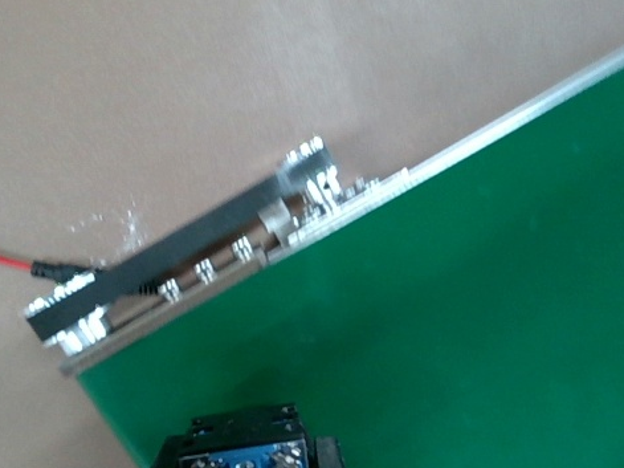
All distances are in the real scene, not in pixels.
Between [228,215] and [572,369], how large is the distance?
136mm

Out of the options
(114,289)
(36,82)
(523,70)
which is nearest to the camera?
(114,289)

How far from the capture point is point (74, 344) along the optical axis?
168 millimetres

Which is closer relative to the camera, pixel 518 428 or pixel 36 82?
pixel 518 428

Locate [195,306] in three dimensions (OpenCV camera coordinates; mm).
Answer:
(-38, 24, 166)

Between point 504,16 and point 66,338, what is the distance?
0.23 meters

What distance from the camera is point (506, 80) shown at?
24.7 cm

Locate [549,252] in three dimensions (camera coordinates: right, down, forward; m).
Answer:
(0.082, 0.007, 0.181)

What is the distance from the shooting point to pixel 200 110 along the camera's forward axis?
0.23m

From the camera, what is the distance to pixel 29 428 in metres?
0.23

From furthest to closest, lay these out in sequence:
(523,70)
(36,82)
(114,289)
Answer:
(523,70) > (36,82) > (114,289)

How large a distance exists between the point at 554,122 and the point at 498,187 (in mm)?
28

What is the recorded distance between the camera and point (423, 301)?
0.18 meters

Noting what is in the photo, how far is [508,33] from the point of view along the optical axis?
0.24 metres

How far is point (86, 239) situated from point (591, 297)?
0.674 feet

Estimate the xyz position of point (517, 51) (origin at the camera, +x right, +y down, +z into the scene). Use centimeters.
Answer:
(9.4, -8.4, 24.6)

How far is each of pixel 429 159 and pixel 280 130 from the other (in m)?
0.07

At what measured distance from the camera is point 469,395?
7.15 inches

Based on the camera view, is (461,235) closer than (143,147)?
Yes

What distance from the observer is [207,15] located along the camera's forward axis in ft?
0.74

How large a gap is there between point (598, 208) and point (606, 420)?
0.257 feet

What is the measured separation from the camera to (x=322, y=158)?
0.657 ft
